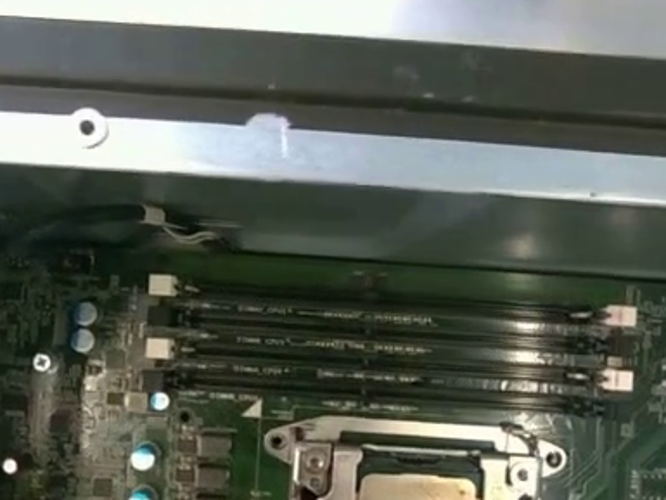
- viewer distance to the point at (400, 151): 0.090 m
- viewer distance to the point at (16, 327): 0.222 m
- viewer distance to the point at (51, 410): 0.220 m
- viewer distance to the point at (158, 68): 0.086 m
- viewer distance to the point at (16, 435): 0.217 m
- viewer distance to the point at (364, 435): 0.229 m
